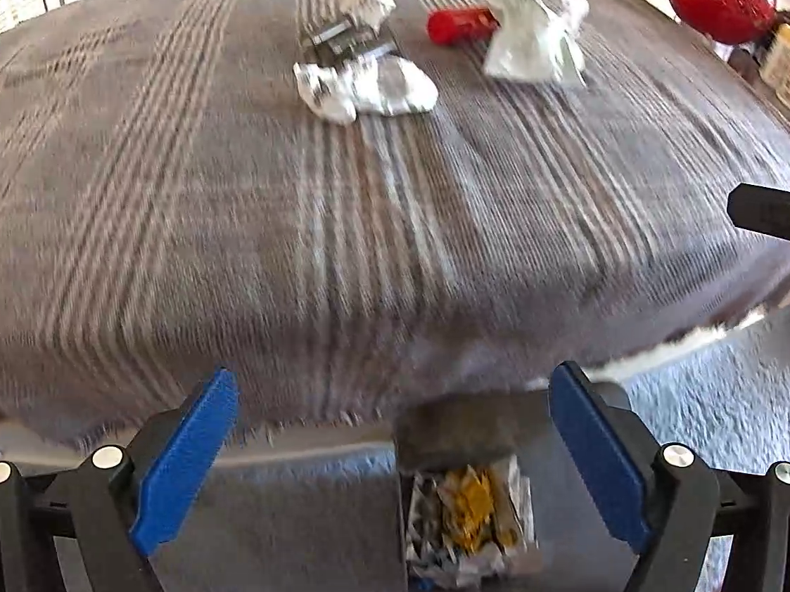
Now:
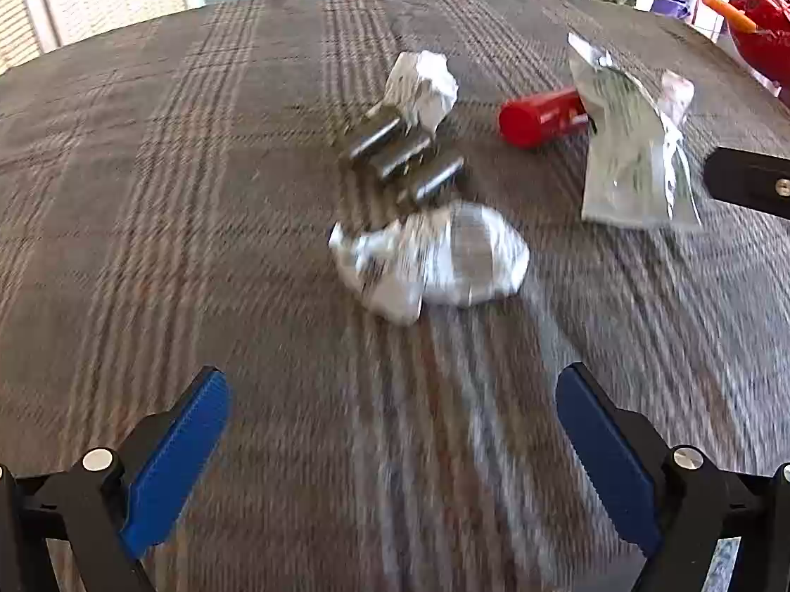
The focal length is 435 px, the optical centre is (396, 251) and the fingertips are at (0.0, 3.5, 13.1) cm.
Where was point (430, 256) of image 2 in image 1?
[362, 79]
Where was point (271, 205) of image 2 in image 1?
[253, 73]
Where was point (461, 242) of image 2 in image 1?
[385, 72]
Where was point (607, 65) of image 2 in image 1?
out of view
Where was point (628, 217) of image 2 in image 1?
[518, 74]
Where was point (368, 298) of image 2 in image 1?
[318, 109]
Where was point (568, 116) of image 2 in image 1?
[478, 20]
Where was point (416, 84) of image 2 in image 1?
out of view
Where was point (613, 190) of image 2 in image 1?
[507, 58]
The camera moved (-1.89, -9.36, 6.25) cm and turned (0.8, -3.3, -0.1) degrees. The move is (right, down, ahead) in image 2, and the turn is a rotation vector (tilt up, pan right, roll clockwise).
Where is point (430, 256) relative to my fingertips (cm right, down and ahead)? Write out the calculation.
Same point in image 1: (362, 79)
Lens distortion: too large to triangulate
Depth: about 16.5 cm
Right of the camera = (x - centre x) * depth / focal length = (430 - 396) * 16.5 / 435 = 1.3 cm
Down from the camera = (y - centre y) * depth / focal length = (256 - 251) * 16.5 / 435 = 0.2 cm
Offset = (right, down, depth) - fingertips = (1.3, 0.2, 16.5) - (0.0, 3.5, 13.1) = (1.3, -3.3, 3.4) cm
Between the fingers? no
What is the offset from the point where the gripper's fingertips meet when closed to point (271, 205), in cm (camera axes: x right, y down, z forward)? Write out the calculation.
Same point in image 1: (253, 73)
Lens distortion: too large to triangulate
Depth: about 20.5 cm
Right of the camera: about -6.1 cm
Down from the camera: about -2.3 cm
Offset = (right, down, depth) - fingertips = (-6.1, -2.3, 20.5) - (0.0, 3.5, 13.1) = (-6.1, -5.8, 7.4) cm
Between the fingers? no
